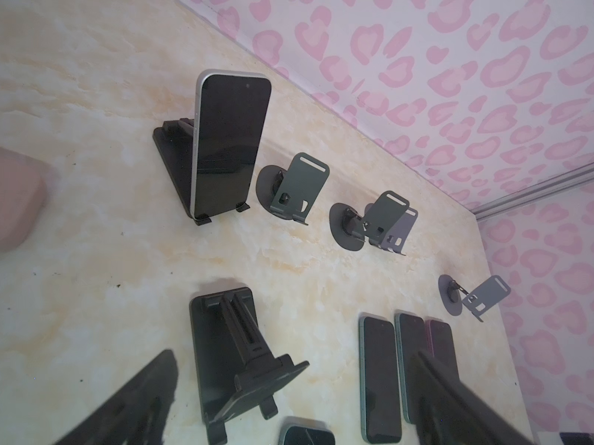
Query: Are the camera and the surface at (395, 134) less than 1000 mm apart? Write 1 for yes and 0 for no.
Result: 1
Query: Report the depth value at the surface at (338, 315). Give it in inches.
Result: 14.4 in from the camera.
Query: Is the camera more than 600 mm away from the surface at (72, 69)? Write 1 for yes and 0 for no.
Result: 0
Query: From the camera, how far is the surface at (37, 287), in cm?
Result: That's 20.2 cm.
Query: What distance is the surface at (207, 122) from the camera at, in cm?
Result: It's 20.8 cm away.
